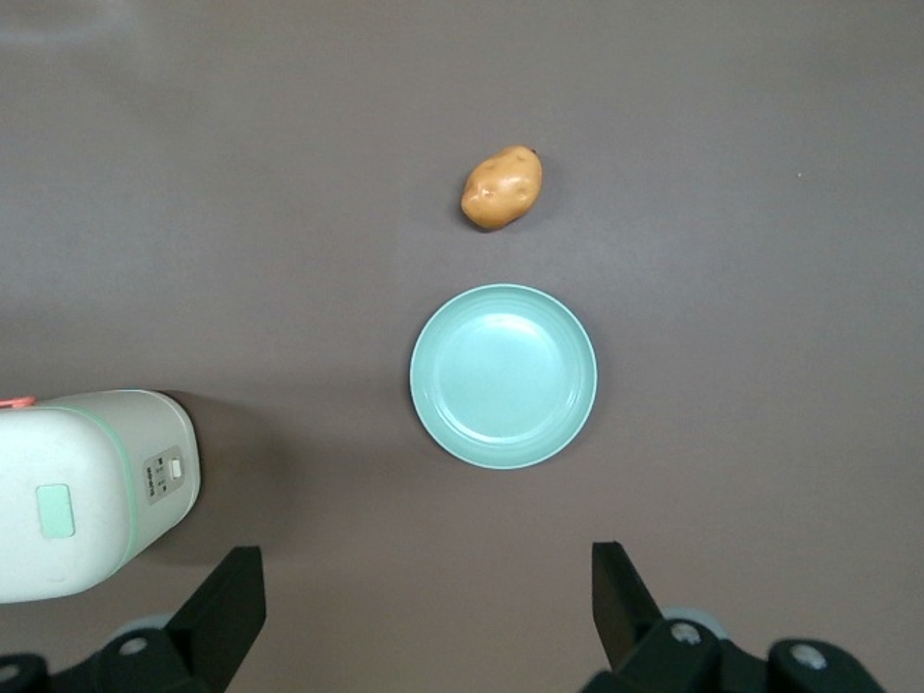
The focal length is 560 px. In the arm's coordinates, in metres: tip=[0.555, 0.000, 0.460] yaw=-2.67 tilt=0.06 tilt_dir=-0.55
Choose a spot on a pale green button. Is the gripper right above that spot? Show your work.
Pale green button: at (55, 513)
Going straight down, the gripper lands at: (476, 366)
Offset right in the picture ≈ -0.336 m
Offset up in the picture ≈ -0.096 m
Picture right, in the arm's axes = (cos(yaw), sin(yaw)) = (cos(-2.67), sin(-2.67)) = (-0.891, -0.454)
Picture up, in the arm's axes = (-sin(yaw), cos(yaw)) = (0.454, -0.891)
Move = offset right * picture right + offset up * picture up = -0.336 * (-0.891, -0.454) + (-0.096) * (0.454, -0.891) = (0.256, 0.238) m
Target = tip + move = (0.555, 0.000) + (0.256, 0.238) = (0.811, 0.238) m
Length of the move = sqrt(0.256^2 + 0.238^2) = 0.350 m
Lined up (within 0.02 m)? 0.350 >= 0.02, so no
